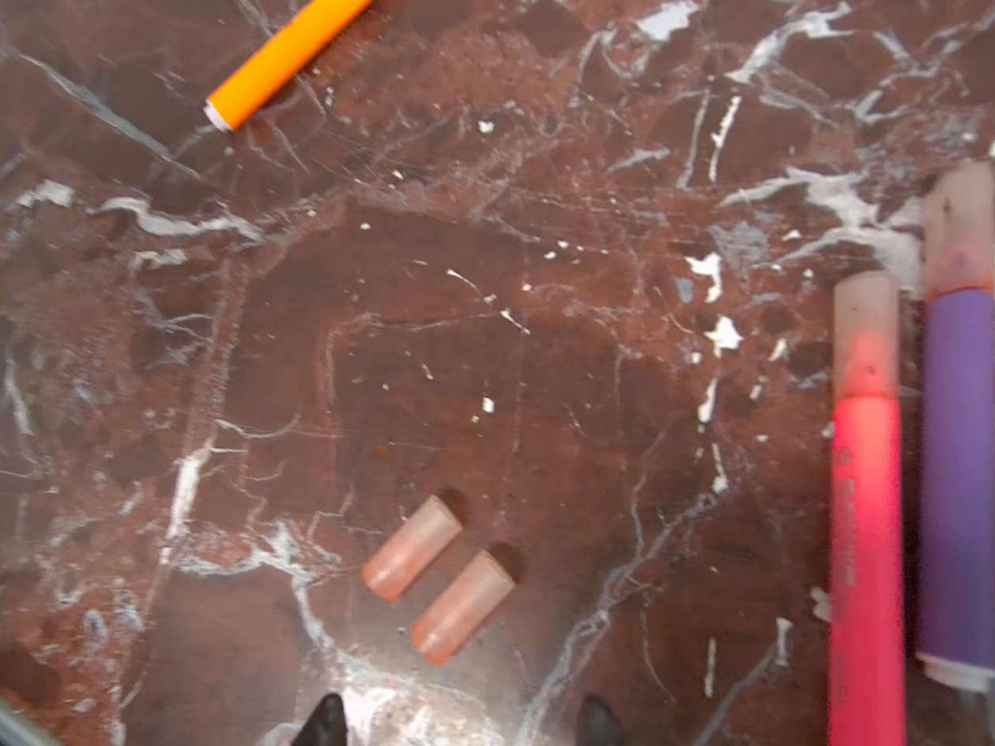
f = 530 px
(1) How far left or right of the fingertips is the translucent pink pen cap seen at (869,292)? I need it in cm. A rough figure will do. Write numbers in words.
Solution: Twelve centimetres right.
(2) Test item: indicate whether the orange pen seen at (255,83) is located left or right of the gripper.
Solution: Left.
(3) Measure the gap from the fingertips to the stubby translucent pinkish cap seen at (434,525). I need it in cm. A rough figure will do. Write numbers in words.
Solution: Nine centimetres.
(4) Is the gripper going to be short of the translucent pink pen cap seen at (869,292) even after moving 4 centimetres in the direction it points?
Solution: Yes.
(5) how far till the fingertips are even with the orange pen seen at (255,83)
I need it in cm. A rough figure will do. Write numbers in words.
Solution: Twenty-four centimetres.
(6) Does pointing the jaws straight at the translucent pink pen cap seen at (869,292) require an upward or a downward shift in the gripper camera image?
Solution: Up.
